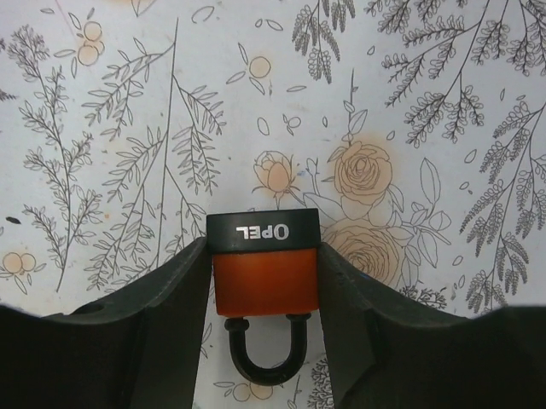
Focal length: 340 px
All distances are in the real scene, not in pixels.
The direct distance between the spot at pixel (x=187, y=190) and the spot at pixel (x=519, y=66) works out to 155 mm.
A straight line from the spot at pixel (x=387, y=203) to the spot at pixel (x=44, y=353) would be 139 mm long.
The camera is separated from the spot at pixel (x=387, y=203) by 151 mm.
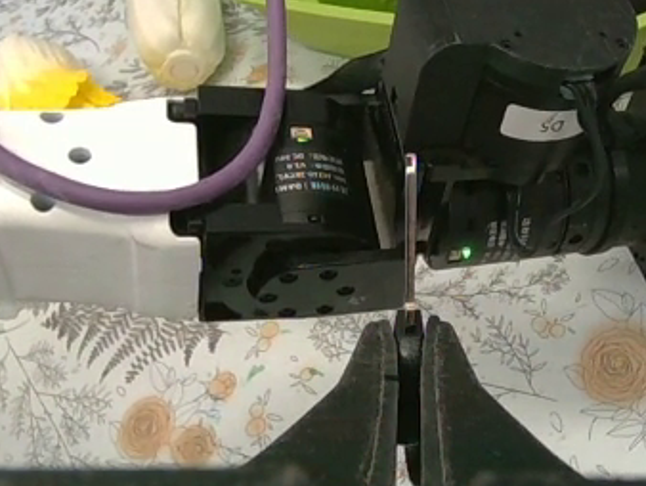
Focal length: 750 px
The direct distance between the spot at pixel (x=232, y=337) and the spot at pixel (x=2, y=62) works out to 303 mm.
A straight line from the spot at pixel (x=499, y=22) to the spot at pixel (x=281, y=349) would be 296 mm long.
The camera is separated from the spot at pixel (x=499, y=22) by 207 mm.
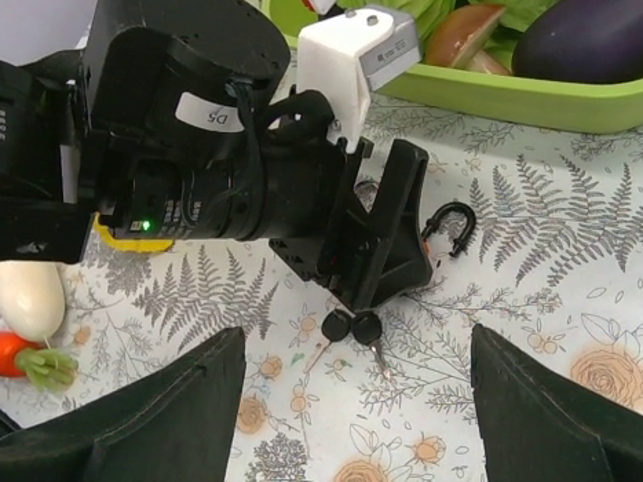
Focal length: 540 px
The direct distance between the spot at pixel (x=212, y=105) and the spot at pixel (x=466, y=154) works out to 252 mm.
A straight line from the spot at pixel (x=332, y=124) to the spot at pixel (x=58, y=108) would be 131 mm long.
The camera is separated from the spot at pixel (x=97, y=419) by 84 mm.
